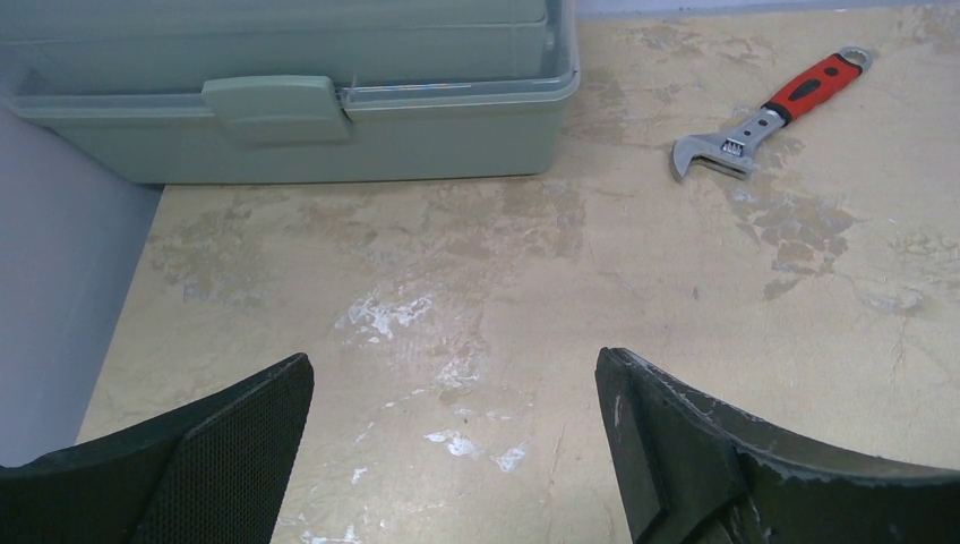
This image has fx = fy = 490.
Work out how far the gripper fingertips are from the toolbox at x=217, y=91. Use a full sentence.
The gap from the gripper tips to the toolbox at x=217, y=91 is around 11.3 in.

